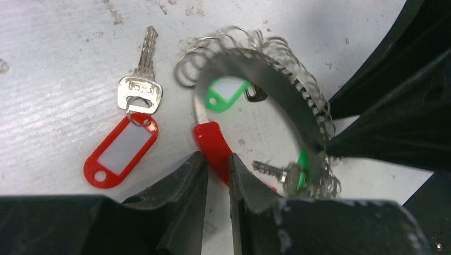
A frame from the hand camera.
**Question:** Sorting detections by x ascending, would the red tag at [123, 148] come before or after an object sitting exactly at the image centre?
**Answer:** before

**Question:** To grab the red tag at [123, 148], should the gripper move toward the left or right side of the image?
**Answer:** left

